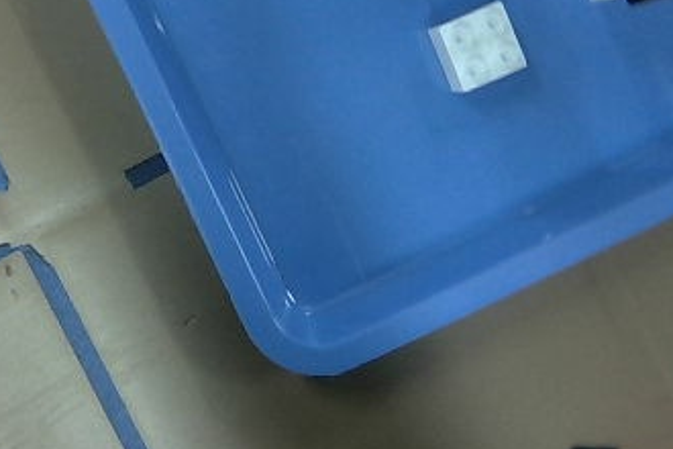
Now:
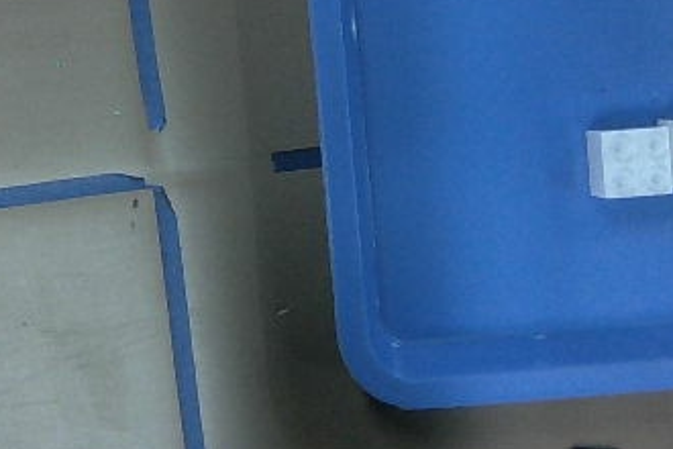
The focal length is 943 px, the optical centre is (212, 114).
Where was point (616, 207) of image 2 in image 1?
[480, 95]
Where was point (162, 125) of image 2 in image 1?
[6, 184]
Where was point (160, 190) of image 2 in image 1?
[28, 249]
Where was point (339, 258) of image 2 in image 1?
[217, 252]
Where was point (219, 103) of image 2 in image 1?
[52, 141]
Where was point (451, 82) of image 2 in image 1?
[270, 38]
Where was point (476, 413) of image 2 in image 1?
[413, 348]
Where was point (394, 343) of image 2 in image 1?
[309, 311]
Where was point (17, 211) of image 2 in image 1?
out of view
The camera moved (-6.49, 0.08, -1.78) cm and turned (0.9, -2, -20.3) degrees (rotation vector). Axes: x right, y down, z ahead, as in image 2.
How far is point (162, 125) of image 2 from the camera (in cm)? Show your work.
In image 1: (6, 184)
Lens distortion: small
Without the rotation = (6, 184) rotated by (-0.9, 2, 20.3) degrees = (25, 128)
Parallax in x = 25 − 162 = -137 px
Pixels from centre = 25 − 212 = -187 px
Depth = (focal length × move right − pixels from centre × move ahead) ÷ parallax = (943 × (-6.49) − (-187) × (-1.78)) ÷ (-137) = (-6120.07 − 332.86) ÷ (-137) = -6452.93 ÷ (-137) = 47.1 cm
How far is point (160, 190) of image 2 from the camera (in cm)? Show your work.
In image 1: (28, 249)
Lens distortion: small
Without the rotation = (28, 249) rotated by (-0.9, 2, 20.3) degrees = (23, 197)
Parallax in x = 23 − 160 = -137 px
Pixels from centre = 23 − 212 = -189 px
Depth = (focal length × move right − pixels from centre × move ahead) ÷ parallax = (943 × (-6.49) − (-189) × (-1.78)) ÷ (-137) = (-6120.07 − 336.42) ÷ (-137) = -6456.49 ÷ (-137) = 47.1 cm
